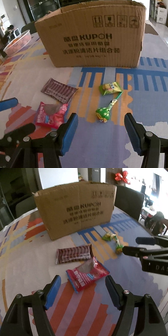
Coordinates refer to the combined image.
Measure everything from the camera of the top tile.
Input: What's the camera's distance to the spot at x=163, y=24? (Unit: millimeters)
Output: About 1965 mm.
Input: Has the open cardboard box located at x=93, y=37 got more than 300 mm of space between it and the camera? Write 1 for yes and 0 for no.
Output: 0
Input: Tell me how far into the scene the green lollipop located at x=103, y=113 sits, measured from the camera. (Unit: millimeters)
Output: About 149 mm.
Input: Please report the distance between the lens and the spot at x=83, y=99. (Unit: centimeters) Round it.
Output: About 20 cm.
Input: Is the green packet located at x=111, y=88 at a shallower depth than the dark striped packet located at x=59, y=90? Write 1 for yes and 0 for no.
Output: 1
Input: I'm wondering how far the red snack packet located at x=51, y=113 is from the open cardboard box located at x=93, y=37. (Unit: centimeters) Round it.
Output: About 17 cm.
